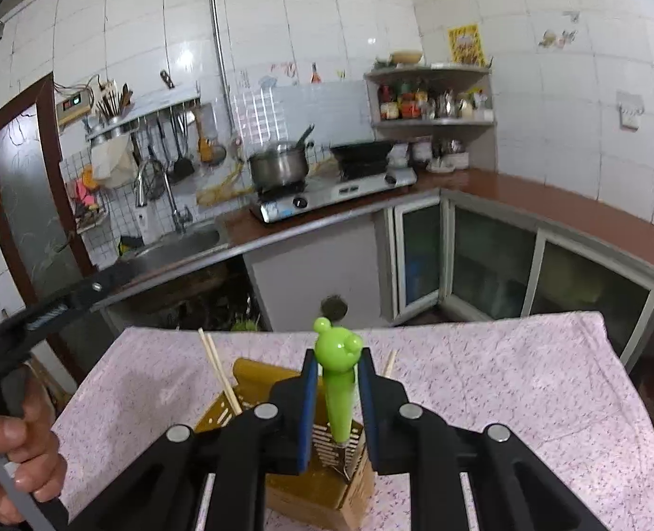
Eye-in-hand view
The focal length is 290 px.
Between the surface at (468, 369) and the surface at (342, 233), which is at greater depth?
surface at (342, 233)

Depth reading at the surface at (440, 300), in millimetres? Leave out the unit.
1502

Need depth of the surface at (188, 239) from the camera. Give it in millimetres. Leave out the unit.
1154

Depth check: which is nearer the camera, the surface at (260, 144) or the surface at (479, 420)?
surface at (479, 420)

